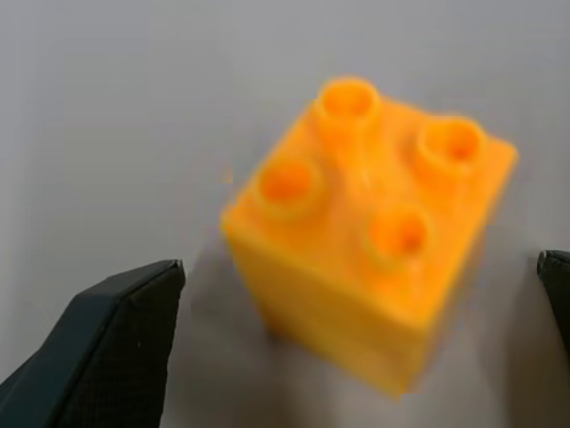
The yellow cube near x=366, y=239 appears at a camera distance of 7.0 centimetres.
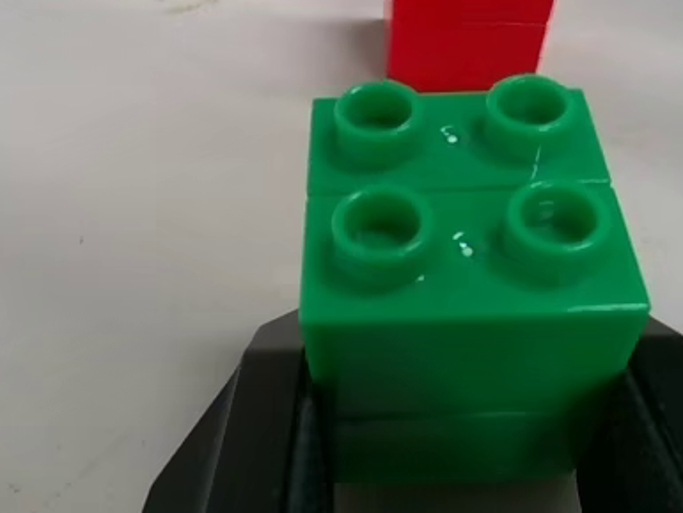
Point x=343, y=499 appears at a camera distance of 8.1 centimetres.
